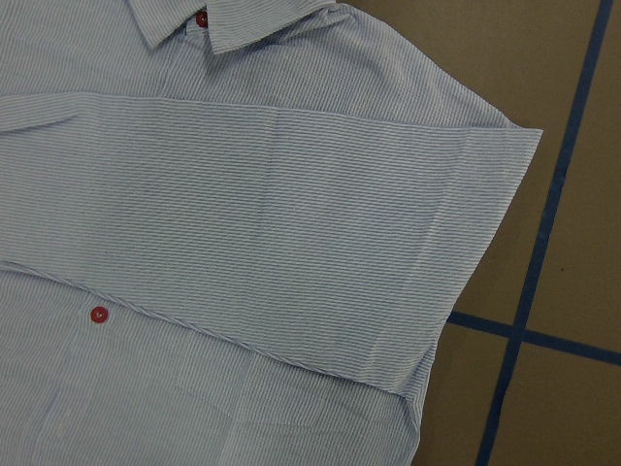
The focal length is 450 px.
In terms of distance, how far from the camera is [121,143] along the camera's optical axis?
341mm

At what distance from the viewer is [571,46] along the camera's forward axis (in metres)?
0.347

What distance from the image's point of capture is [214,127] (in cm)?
34.2

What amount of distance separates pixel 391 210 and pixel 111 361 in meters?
0.242

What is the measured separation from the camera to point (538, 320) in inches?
13.72

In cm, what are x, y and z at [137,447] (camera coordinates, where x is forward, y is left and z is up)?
(33.9, 13.2, -16.3)

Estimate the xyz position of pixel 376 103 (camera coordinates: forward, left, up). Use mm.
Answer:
(347, -50, 99)

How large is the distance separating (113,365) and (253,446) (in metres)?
0.123

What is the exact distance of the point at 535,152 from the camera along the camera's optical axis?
1.142ft

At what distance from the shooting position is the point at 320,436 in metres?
0.345

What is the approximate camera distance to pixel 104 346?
340 mm

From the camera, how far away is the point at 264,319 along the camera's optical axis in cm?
33.9

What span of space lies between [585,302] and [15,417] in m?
0.449

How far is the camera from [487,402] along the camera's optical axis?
0.349 metres

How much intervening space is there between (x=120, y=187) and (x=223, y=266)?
9.8 centimetres

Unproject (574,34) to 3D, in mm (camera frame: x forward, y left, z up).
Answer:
(347, -204, 153)

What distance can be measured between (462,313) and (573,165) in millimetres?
144

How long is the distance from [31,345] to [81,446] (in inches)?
3.39
